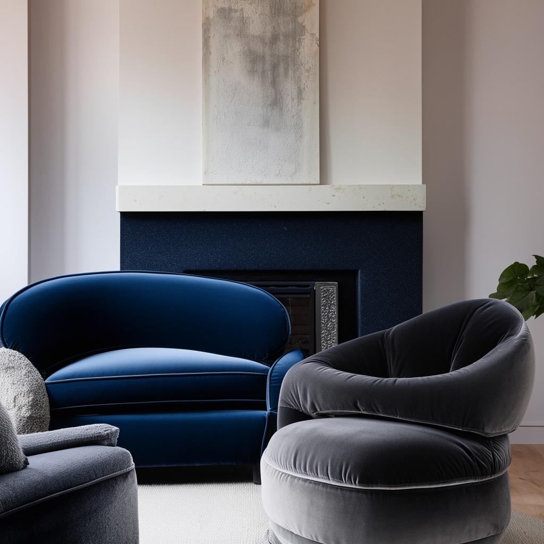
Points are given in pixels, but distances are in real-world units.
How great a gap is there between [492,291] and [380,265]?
686mm

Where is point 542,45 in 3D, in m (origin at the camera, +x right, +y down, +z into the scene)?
(1.53, -1.29, 3.24)

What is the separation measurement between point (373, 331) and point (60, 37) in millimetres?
2512

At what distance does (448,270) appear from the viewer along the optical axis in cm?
331

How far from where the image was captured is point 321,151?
125 inches

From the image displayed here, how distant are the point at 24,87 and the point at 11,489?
2908 mm

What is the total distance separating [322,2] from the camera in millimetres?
3180

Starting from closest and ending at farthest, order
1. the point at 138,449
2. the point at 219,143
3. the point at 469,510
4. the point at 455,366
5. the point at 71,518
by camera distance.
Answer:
the point at 71,518, the point at 469,510, the point at 455,366, the point at 138,449, the point at 219,143

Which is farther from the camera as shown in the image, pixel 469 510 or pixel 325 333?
pixel 325 333

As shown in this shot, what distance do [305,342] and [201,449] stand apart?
1.21 meters

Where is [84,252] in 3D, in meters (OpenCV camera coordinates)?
(-1.12, -0.12, 3.41)

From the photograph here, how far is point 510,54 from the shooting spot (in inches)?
128

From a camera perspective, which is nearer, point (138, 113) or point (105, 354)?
point (105, 354)

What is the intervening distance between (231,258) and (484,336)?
1715 mm

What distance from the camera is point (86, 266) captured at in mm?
3412

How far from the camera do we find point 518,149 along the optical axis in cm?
326

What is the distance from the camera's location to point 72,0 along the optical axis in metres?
3.38

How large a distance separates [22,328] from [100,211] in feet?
4.19

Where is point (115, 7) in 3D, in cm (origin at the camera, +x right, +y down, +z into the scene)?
(-93, -157, 338)

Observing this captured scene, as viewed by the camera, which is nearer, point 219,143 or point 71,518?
point 71,518

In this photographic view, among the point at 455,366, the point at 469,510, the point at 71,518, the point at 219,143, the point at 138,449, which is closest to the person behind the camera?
the point at 71,518

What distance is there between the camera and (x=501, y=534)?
1.41 m

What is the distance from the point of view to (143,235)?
3.18 metres
